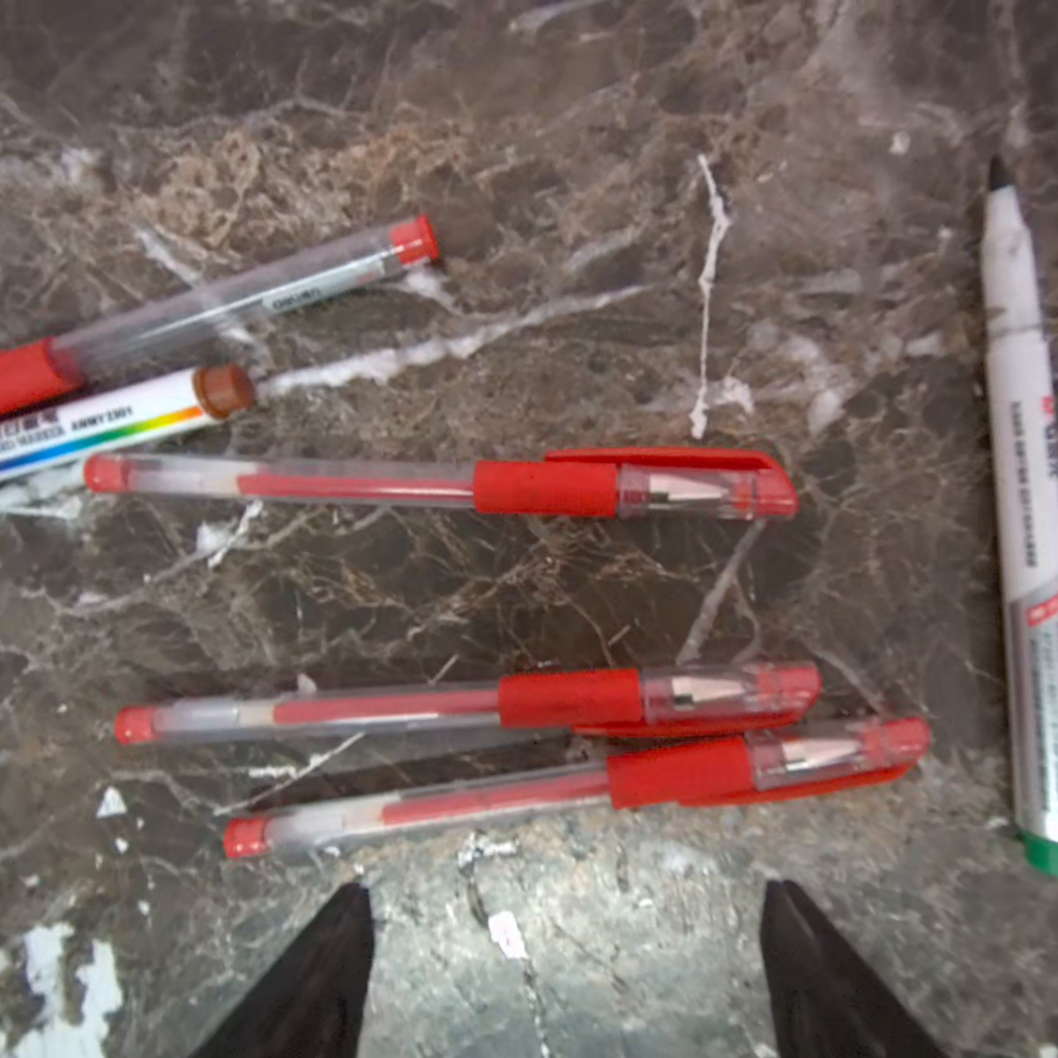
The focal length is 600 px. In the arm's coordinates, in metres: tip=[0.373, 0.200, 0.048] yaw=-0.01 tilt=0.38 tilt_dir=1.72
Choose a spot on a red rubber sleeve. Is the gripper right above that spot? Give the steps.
Red rubber sleeve: at (553, 699)
Where the gripper would land: (565, 762)
Error right in the picture ≈ -0.002 m
Error up in the picture ≈ 0.015 m
Picture right, in the arm's axes = (cos(yaw), sin(yaw)) = (cos(-0.01), sin(-0.01)) = (1.000, -0.010)
Picture up, in the arm's axes = (-sin(yaw), cos(yaw)) = (0.010, 1.000)
Move = error right * picture right + error up * picture up = -0.002 * (1.000, -0.010) + 0.015 * (0.010, 1.000) = (-0.002, 0.015) m
Target = tip + move = (0.373, 0.200) + (-0.002, 0.015) = (0.371, 0.215) m
Length of the move = sqrt((-0.002)^2 + 0.015^2) = 0.015 m
Lined up (within 0.02 m)? 0.015 < 0.02, so yes
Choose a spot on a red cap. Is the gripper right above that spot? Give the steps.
Red cap: at (247, 831)
Where the gripper would land: (565, 762)
Error right in the picture ≈ -0.069 m
Error up in the picture ≈ -0.015 m
Picture right, in the arm's axes = (cos(yaw), sin(yaw)) = (cos(-0.01), sin(-0.01)) = (1.000, -0.010)
Picture up, in the arm's axes = (-sin(yaw), cos(yaw)) = (0.010, 1.000)
Move = error right * picture right + error up * picture up = -0.069 * (1.000, -0.010) + (-0.015) * (0.010, 1.000) = (-0.069, -0.014) m
Target = tip + move = (0.373, 0.200) + (-0.069, -0.014) = (0.304, 0.186) m
Length of the move = sqrt((-0.069)^2 + (-0.014)^2) = 0.070 m
Lined up (within 0.02 m)? 0.070 >= 0.02, so no
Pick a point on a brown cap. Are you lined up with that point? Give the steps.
Brown cap: at (224, 387)
Where the gripper would land: (565, 762)
Error right in the picture ≈ -0.071 m
Error up in the picture ≈ 0.075 m
Picture right, in the arm's axes = (cos(yaw), sin(yaw)) = (cos(-0.01), sin(-0.01)) = (1.000, -0.010)
Picture up, in the arm's axes = (-sin(yaw), cos(yaw)) = (0.010, 1.000)
Move = error right * picture right + error up * picture up = -0.071 * (1.000, -0.010) + 0.075 * (0.010, 1.000) = (-0.070, 0.076) m
Target = tip + move = (0.373, 0.200) + (-0.070, 0.076) = (0.303, 0.276) m
Length of the move = sqrt((-0.070)^2 + 0.076^2) = 0.103 m
Lined up (within 0.02 m)? 0.103 >= 0.02, so no
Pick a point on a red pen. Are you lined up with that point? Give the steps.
Red pen: at (835, 755)
Where the gripper would land: (565, 762)
Error right in the picture ≈ 0.056 m
Error up in the picture ≈ 0.006 m
Picture right, in the arm's axes = (cos(yaw), sin(yaw)) = (cos(-0.01), sin(-0.01)) = (1.000, -0.010)
Picture up, in the arm's axes = (-sin(yaw), cos(yaw)) = (0.010, 1.000)
Move = error right * picture right + error up * picture up = 0.056 * (1.000, -0.010) + 0.006 * (0.010, 1.000) = (0.056, 0.005) m
Target = tip + move = (0.373, 0.200) + (0.056, 0.005) = (0.429, 0.205) m
Length of the move = sqrt(0.056^2 + 0.005^2) = 0.056 m
Lined up (within 0.02 m)? 0.056 >= 0.02, so no
